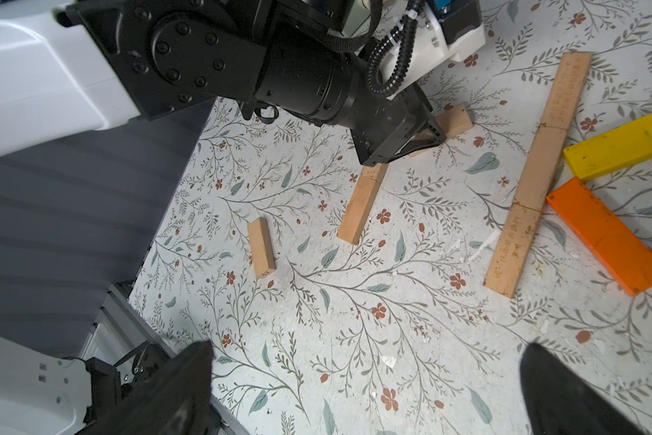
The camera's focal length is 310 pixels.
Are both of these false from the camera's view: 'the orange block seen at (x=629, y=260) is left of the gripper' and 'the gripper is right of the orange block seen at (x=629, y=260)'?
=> Yes.
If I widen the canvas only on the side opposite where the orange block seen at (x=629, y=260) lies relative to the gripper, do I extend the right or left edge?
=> Left.
